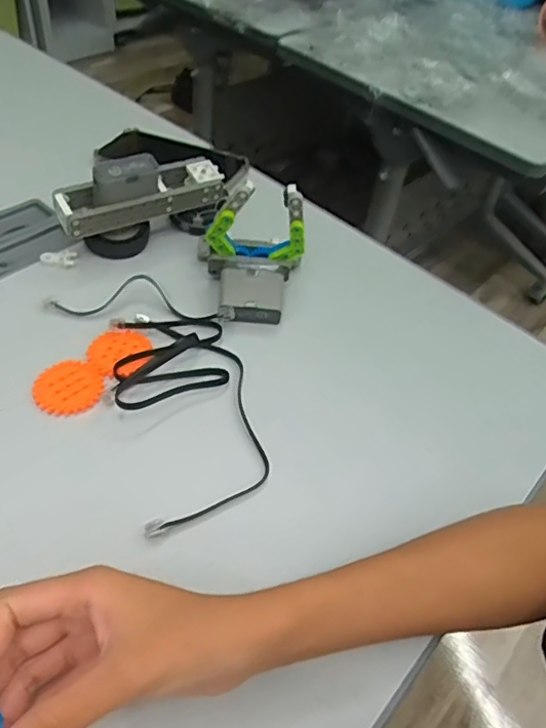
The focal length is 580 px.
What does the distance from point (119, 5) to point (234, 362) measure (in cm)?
221.9

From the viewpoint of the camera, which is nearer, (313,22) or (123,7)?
(313,22)

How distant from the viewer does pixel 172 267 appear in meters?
0.552

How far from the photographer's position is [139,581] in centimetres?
29.3

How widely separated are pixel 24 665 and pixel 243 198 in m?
0.355

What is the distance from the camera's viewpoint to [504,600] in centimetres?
33.5

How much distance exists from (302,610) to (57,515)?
0.180m

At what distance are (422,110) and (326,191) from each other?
0.791 meters

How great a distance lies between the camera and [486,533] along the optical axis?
1.157 feet

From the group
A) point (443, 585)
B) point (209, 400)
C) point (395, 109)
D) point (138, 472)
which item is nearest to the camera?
point (443, 585)

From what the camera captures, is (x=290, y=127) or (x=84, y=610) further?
(x=290, y=127)

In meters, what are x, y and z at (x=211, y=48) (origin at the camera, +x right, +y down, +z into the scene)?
(-0.117, -0.602, 1.114)

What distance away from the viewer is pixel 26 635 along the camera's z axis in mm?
285

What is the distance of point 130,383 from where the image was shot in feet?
1.482

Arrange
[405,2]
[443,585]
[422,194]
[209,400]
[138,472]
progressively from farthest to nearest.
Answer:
[422,194] > [405,2] > [209,400] > [138,472] > [443,585]

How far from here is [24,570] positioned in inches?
14.20

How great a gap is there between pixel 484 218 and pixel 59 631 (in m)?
1.403

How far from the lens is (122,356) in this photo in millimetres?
470

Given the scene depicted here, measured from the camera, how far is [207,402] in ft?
1.484

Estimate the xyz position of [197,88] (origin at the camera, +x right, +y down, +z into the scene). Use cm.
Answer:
(-15.9, -58.2, 123.2)

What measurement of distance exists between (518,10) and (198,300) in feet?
3.221

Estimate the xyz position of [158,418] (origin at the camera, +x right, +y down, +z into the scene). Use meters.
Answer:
(-0.086, 0.041, 0.440)

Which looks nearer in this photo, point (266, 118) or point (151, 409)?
point (151, 409)
